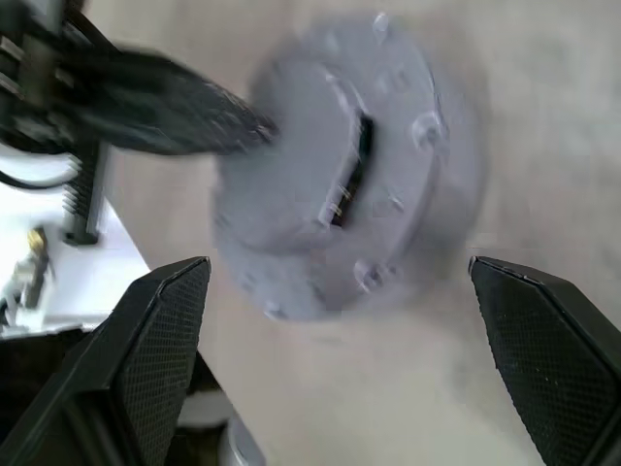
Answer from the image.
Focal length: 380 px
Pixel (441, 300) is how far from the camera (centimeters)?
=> approx. 10.8 cm
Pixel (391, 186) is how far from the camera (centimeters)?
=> approx. 10.0 cm
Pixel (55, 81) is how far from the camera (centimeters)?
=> approx. 11.5 cm
